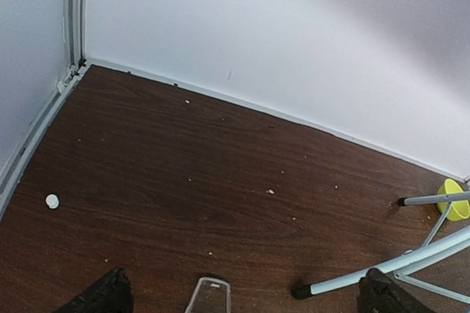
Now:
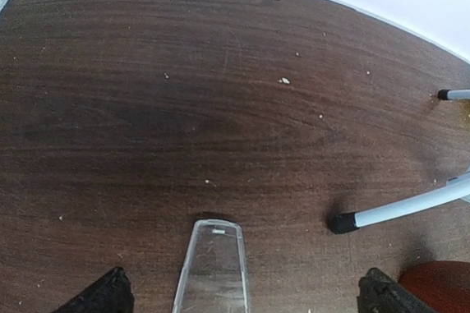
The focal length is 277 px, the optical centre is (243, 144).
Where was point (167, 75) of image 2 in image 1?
[190, 179]
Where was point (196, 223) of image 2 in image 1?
[200, 278]
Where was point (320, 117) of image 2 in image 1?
[294, 218]
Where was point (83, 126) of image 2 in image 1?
[129, 203]
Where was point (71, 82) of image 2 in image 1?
[123, 170]
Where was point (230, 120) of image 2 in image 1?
[230, 215]
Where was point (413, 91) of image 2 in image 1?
[374, 200]
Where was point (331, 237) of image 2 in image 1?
[294, 301]
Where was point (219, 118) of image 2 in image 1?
[222, 213]
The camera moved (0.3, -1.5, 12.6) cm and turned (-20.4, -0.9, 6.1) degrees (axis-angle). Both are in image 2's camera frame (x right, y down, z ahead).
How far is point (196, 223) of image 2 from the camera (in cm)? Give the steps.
In image 1: (200, 278)
Lens distortion: too large to triangulate
Depth by eye ≈ 21.9 cm
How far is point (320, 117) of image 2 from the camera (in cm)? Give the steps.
In image 1: (294, 218)
Lens distortion: small
Corrected for the turn = (294, 218) rotated by (20.4, 0.9, -6.1) degrees = (299, 112)
Parallax in x = 299 − 320 = -21 px
Pixels from centre = 299 − 243 = 56 px
Depth = (focal length × move right − pixels from centre × move ahead) ÷ parallax = (277 × 0.3 − 56 × 12.6) ÷ (-21) = (83.1 − 705.6) ÷ (-21) = -622.5 ÷ (-21) = 29.6 cm
